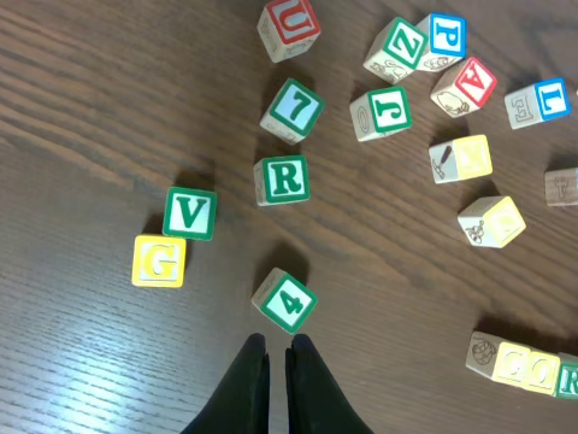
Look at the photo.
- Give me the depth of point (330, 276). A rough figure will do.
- The camera is 297 millimeters from point (330, 276).
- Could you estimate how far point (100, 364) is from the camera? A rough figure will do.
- 253 millimeters from the camera.
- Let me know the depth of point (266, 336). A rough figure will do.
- Its depth is about 283 millimeters.
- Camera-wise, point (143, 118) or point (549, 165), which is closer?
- Point (143, 118) is closer to the camera.
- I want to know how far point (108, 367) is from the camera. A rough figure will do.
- Approximately 254 millimeters.
